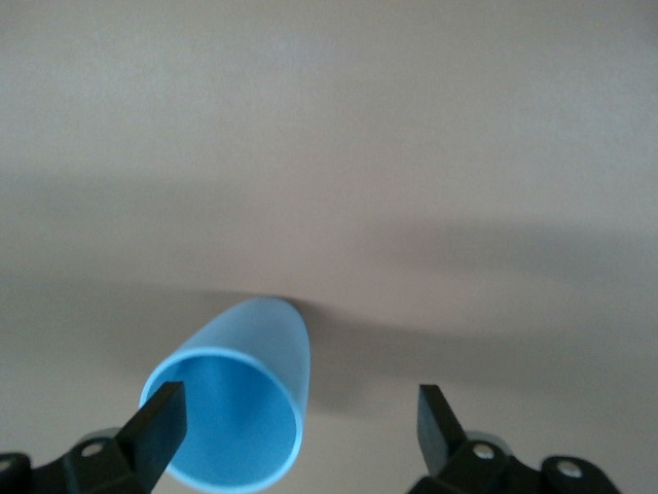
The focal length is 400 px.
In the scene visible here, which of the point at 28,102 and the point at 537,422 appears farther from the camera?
the point at 537,422

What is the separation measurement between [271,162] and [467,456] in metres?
0.206

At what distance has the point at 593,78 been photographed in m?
0.235

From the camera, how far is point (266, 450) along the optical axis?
0.693 feet

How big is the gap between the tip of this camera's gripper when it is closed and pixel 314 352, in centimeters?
12.6

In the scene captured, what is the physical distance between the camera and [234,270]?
0.914 ft

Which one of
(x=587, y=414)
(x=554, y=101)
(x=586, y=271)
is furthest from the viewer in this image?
(x=587, y=414)

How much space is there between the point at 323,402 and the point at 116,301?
0.170 meters

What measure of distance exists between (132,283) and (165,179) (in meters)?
0.081

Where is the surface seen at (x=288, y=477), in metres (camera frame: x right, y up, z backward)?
(-0.035, -0.182, -0.316)

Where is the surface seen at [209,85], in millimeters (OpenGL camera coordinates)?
(-78, 103, -252)

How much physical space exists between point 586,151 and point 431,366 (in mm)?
173

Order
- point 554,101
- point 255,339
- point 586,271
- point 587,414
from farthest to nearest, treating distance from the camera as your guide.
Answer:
point 587,414, point 586,271, point 554,101, point 255,339

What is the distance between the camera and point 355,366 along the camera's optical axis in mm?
289

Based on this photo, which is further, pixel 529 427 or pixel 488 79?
pixel 529 427

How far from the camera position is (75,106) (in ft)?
0.856

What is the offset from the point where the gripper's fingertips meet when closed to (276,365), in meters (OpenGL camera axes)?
(-0.015, 0.005, -0.023)

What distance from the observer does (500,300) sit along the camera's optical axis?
26.9 cm

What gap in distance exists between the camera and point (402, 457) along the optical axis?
0.995 ft

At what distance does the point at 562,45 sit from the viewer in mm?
232

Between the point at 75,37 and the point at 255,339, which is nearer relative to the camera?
the point at 255,339

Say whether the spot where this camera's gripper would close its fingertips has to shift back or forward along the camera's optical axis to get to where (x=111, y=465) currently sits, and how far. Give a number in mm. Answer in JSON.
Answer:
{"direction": "back", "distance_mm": 64}

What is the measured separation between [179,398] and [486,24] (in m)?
0.253

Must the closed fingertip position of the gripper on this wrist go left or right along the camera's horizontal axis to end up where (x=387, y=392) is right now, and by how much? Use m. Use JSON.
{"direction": "right", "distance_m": 0.051}

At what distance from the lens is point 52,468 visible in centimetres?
10.4

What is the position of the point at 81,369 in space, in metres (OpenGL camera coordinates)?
(-0.195, -0.094, -0.307)

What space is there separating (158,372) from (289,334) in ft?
0.234
